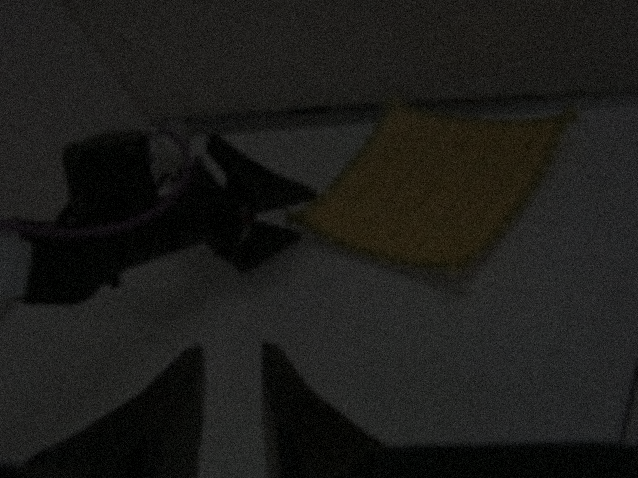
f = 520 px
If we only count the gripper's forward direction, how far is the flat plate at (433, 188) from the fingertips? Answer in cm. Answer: 34.2
